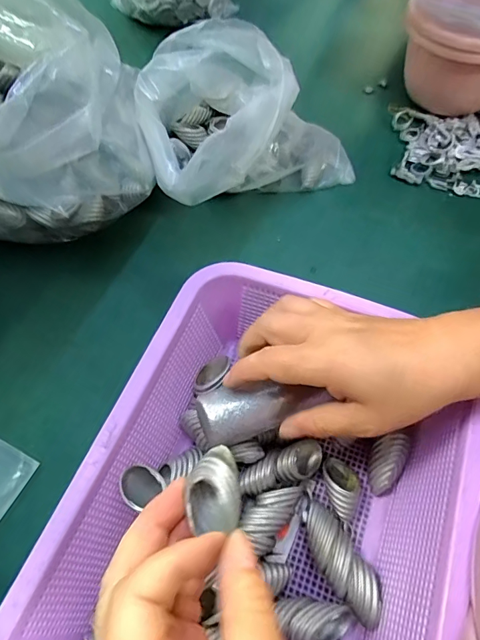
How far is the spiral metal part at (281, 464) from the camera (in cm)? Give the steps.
Endpoints: (239, 481), (322, 453)
Real span: about 6.5 cm
Apparent span = sqrt((322 - 239)^2 + (481 - 453)^2) = 88 px
Focal length: about 420 px
Distance from the camera = focal length * real span / apparent span = 420 * 6.5 / 88 = 31.0 cm
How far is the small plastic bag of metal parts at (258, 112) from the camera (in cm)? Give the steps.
Endpoints: (144, 139), (339, 139)
Real span: about 19.6 cm
Apparent span = 339 - 144 = 195 px
Distance from the camera = focal length * real span / apparent span = 420 * 19.6 / 195 = 42.2 cm
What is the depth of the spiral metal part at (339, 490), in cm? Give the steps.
Endpoints: (330, 457), (349, 523)
Real span: about 5.1 cm
Apparent span = sqrt((349 - 330)^2 + (523 - 457)^2) = 69 px
Distance from the camera = focal length * real span / apparent span = 420 * 5.1 / 69 = 31.0 cm
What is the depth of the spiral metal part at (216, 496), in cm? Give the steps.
Endpoints: (218, 445), (225, 533)
Real span: about 4.1 cm
Apparent span = sqrt((225 - 218)^2 + (533 - 445)^2) = 88 px
Distance from the camera = focal length * real span / apparent span = 420 * 4.1 / 88 = 19.6 cm
